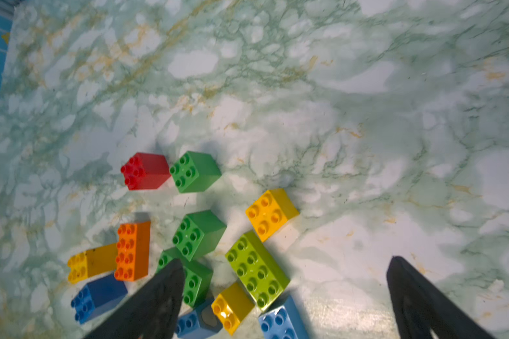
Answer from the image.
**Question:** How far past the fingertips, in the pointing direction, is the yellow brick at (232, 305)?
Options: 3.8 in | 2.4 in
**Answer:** 2.4 in

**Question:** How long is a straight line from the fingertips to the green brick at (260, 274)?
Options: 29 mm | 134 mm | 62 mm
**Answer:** 134 mm

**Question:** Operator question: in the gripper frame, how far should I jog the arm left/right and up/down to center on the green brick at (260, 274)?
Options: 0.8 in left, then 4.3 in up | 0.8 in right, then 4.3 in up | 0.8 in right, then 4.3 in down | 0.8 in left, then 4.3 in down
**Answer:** 0.8 in left, then 4.3 in down

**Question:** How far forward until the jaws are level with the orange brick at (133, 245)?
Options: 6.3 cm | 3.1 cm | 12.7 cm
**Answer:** 12.7 cm

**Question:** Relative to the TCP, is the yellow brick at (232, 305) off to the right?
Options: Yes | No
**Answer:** No

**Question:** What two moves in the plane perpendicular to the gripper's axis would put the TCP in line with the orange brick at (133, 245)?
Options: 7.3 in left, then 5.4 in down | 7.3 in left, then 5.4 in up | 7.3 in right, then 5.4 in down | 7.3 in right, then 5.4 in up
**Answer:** 7.3 in left, then 5.4 in down

